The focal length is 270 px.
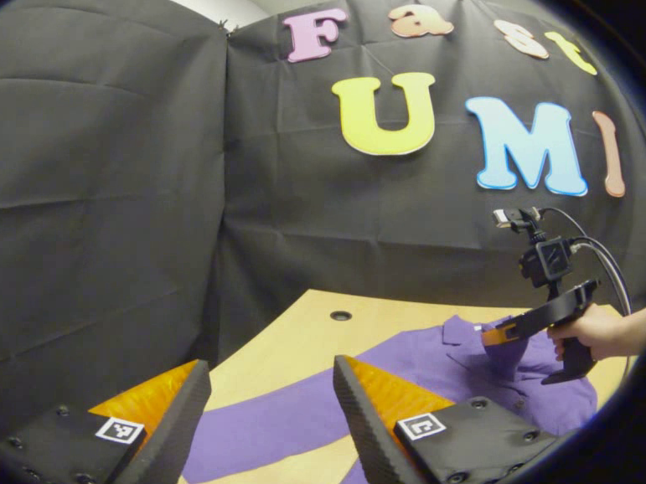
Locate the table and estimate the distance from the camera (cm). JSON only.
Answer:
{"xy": [305, 335], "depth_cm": 60.8}

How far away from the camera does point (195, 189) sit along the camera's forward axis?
987 mm

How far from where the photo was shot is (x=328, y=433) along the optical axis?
0.997 feet

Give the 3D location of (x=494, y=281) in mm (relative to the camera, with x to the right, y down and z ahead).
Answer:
(560, 139, 727)

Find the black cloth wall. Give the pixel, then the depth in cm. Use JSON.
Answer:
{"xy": [69, 209], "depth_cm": 47.2}

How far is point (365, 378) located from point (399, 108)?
0.927m

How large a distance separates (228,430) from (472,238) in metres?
0.826

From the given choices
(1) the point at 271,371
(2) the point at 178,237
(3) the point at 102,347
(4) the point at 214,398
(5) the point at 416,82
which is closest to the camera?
(4) the point at 214,398

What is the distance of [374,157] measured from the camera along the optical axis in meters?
0.833

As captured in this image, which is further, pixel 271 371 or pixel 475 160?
pixel 475 160

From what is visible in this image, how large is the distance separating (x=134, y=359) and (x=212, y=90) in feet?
4.464

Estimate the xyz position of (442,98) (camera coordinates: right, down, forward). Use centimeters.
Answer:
(43.3, -53.4, 72.0)

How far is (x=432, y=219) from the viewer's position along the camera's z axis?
791mm

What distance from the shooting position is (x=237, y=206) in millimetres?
1065

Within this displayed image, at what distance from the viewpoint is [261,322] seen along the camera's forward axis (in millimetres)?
1090

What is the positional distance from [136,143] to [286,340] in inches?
32.76

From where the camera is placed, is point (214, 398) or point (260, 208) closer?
point (214, 398)

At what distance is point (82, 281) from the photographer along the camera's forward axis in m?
0.514

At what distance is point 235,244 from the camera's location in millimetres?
1085
